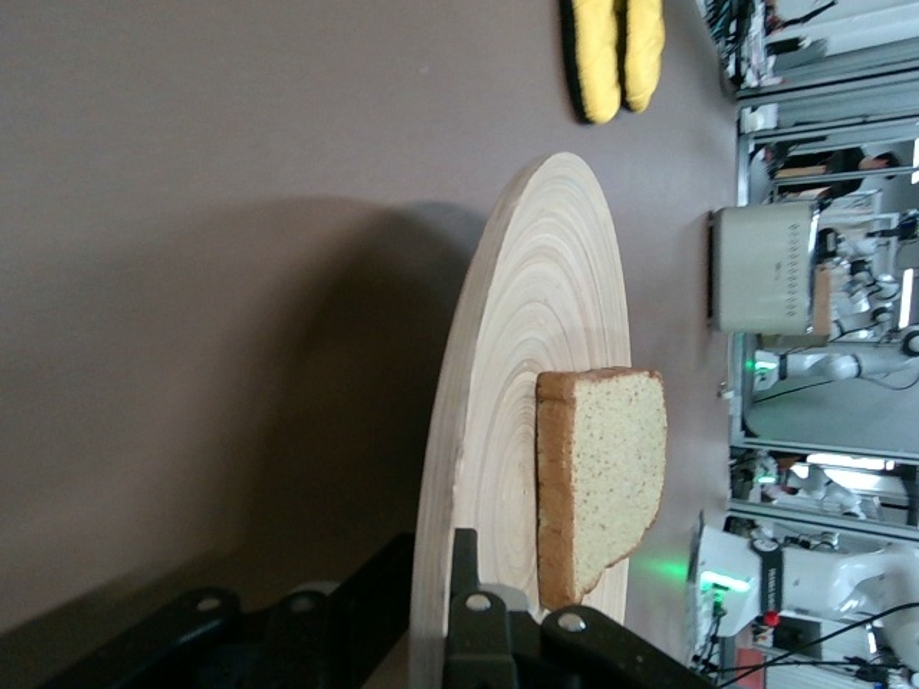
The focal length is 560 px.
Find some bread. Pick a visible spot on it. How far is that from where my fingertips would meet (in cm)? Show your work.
Where the fingertips would meet: pixel (429, 560), depth ≈ 16.4 cm
Bread: pixel (600, 419), depth ≈ 25.2 cm
Forward = object depth − fingertip depth = 25.2 − 16.4 = 8.8 cm
Right of the fingertips ≈ 7.2 cm
Down from the fingertips ≈ -3.1 cm
Straight-line distance = √(forward² + right² + down²) = √(8.8² + 7.2² + (-3.1)²) = 11.8 cm
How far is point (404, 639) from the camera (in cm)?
23.2
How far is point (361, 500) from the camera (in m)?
0.209
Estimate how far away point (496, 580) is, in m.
0.204
